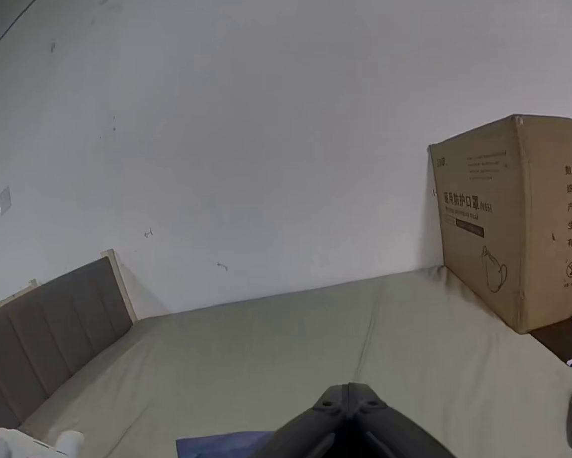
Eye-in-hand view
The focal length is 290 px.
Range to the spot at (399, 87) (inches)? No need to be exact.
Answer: 39
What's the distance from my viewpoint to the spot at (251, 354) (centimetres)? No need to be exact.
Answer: 73
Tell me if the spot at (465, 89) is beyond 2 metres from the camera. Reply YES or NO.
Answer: NO
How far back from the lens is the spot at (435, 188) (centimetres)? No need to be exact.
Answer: 103
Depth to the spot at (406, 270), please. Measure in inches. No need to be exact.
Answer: 43
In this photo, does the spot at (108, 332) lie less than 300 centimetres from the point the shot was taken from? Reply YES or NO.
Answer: YES
